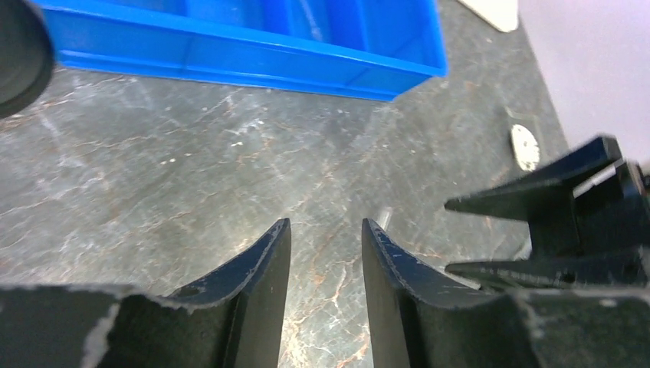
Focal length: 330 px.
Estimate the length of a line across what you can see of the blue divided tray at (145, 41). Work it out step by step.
Real span ≈ 34.2 cm
Opposite edges: (56, 50), (444, 50)
Span in pixels = 444 - 56 = 388 px
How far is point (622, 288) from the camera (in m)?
0.185
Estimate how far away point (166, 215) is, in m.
0.268
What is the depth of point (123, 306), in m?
0.034
